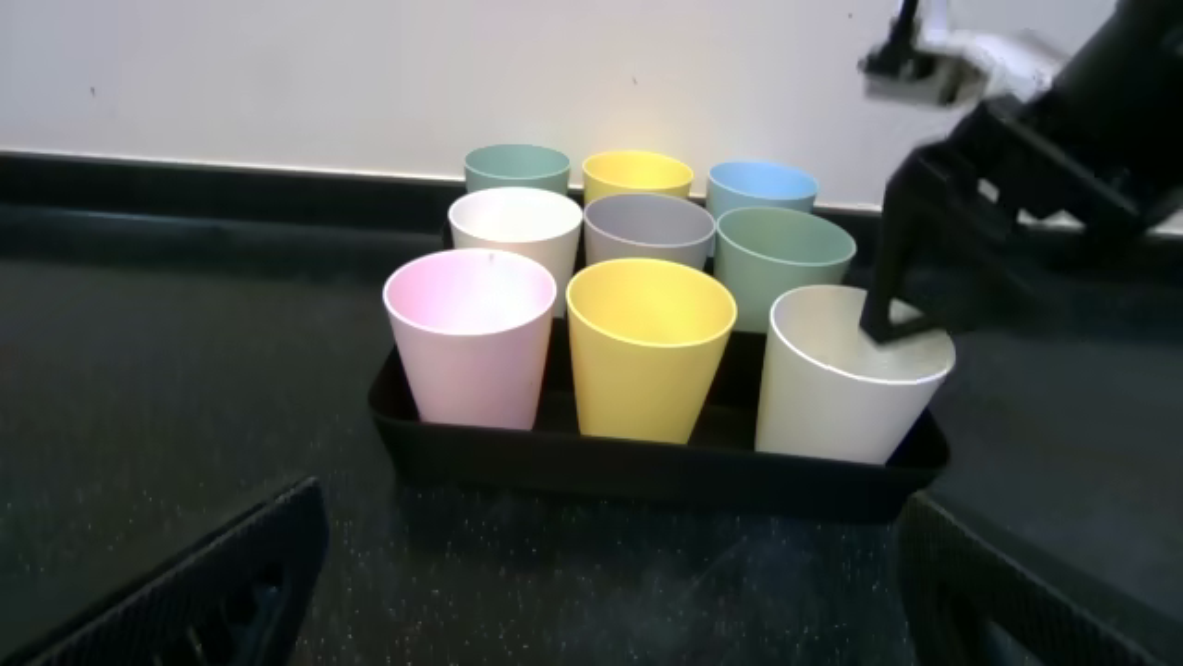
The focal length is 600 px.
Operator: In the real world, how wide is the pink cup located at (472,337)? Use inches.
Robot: 2.6 inches
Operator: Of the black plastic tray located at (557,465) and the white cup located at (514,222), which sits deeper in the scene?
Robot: The white cup
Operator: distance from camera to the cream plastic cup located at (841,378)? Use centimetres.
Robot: 23.7 centimetres
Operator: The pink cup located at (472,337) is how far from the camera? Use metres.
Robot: 0.240 metres
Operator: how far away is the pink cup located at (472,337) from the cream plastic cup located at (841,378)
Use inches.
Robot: 5.8 inches
